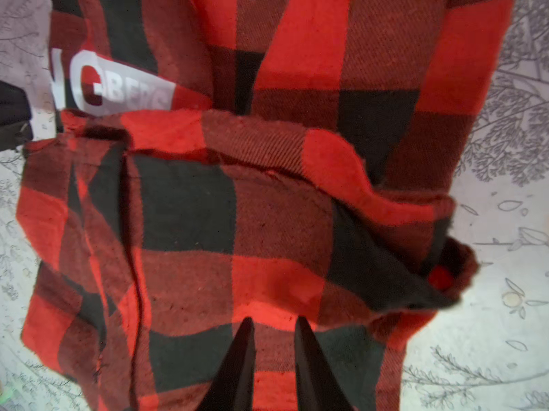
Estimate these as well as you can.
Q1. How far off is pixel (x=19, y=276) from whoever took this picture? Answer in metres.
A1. It's about 0.221 metres away.

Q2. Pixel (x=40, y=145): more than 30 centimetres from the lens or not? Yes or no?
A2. no

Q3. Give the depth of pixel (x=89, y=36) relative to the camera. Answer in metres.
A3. It's roughly 0.116 metres from the lens.

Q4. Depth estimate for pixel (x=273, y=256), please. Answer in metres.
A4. Roughly 0.099 metres.

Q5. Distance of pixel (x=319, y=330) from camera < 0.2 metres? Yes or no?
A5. yes

